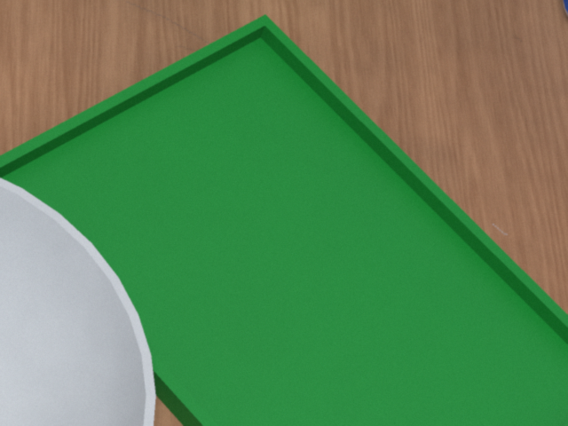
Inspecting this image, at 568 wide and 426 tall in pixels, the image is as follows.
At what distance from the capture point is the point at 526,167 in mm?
750

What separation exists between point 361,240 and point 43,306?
5.15 inches

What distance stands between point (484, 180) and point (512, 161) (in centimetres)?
1.7

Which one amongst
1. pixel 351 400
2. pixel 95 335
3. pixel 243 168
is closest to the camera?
pixel 95 335

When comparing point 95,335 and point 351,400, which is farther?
point 351,400

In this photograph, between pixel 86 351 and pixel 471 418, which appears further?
pixel 471 418

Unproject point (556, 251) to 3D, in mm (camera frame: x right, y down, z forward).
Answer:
(102, 14, 728)

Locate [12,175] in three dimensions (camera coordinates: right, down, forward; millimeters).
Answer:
(-95, -13, 684)

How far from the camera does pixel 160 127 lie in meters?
0.713

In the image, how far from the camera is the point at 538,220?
0.735 meters

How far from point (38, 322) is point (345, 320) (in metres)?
0.113

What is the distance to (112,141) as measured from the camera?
704 mm

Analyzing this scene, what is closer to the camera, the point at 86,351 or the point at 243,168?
the point at 86,351

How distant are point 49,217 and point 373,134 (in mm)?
153

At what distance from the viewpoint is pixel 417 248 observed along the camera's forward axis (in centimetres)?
70.9

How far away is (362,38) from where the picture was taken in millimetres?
769

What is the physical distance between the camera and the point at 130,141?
706 millimetres

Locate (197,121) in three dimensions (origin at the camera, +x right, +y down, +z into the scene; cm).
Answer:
(-3.2, -3.4, 71.9)

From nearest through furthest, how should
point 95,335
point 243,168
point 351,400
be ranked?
point 95,335 < point 351,400 < point 243,168

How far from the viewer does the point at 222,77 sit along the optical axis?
73.5cm

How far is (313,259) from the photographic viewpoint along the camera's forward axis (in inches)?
27.34

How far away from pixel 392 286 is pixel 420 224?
0.032 m

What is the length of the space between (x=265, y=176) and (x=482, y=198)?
85 millimetres
